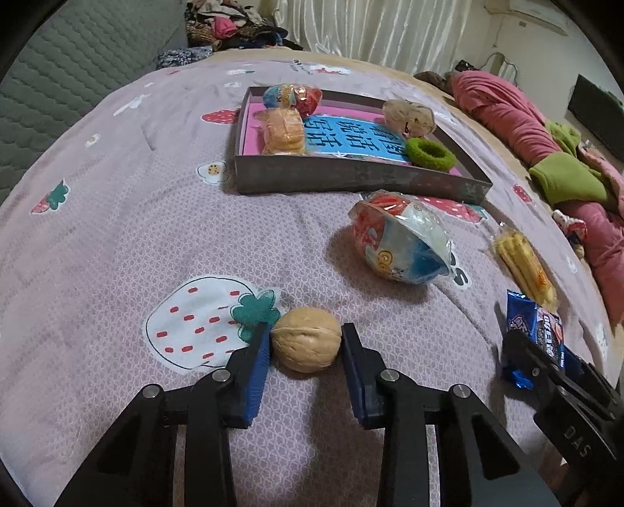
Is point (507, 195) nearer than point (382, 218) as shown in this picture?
No

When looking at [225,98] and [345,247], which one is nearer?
[345,247]

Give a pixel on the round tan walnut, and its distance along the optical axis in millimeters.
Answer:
(305, 338), 105 millimeters

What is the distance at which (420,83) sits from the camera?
0.921 meters

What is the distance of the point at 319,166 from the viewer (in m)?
0.191

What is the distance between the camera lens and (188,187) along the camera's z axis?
0.590ft

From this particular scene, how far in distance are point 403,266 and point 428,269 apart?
0.052 feet

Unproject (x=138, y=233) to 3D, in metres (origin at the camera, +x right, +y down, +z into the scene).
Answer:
(-0.123, -0.025, 0.142)

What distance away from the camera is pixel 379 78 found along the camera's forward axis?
61.4 centimetres

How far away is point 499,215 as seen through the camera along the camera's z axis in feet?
0.758

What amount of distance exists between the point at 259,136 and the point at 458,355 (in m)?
0.283

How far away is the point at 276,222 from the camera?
0.173 meters

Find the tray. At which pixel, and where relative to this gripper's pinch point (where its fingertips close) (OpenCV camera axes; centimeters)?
[351, 178], offset (3.9, -11.5, 7.4)

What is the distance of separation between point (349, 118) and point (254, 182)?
23.0 cm

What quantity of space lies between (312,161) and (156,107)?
339 millimetres

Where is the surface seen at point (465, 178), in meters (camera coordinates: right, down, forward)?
(0.178, -0.101, 0.218)

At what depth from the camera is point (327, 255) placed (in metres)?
0.159

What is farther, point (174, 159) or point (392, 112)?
point (392, 112)

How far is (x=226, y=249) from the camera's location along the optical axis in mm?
149

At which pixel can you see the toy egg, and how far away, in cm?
(402, 242), 12.3 cm
